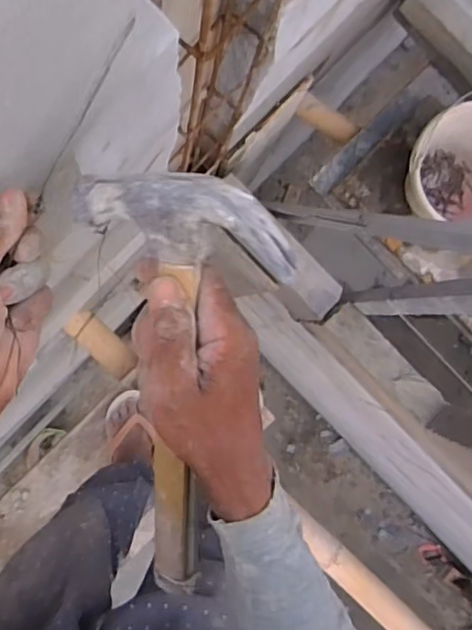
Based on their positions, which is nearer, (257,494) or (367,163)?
(257,494)

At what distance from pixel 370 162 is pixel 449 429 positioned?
0.617 metres

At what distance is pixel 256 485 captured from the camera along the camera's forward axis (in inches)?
13.13

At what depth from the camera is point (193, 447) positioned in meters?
0.317

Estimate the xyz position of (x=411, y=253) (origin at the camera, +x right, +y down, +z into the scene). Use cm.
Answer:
(39.7, -13.9, 138.1)

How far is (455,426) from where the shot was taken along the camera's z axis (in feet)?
3.878

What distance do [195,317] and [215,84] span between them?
2.224ft

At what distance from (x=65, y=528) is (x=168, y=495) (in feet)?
1.524

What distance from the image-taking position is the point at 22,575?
2.153 feet

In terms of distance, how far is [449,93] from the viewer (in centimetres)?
143.3

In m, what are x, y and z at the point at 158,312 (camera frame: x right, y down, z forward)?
(-0.043, -0.001, 0.319)

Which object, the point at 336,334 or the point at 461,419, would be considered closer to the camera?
the point at 461,419

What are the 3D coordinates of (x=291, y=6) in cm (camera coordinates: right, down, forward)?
(5.8, -33.0, 64.4)

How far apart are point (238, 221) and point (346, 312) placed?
1.015 m

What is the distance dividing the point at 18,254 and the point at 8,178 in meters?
0.049

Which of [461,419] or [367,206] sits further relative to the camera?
[367,206]

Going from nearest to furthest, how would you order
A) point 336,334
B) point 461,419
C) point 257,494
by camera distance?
point 257,494 → point 461,419 → point 336,334

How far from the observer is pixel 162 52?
0.420 m

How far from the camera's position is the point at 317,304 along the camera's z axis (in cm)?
128.1

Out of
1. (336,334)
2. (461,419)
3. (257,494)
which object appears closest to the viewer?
(257,494)

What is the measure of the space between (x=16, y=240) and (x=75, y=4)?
5.13 inches

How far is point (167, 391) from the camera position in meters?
0.304

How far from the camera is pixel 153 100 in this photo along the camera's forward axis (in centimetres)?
49.3
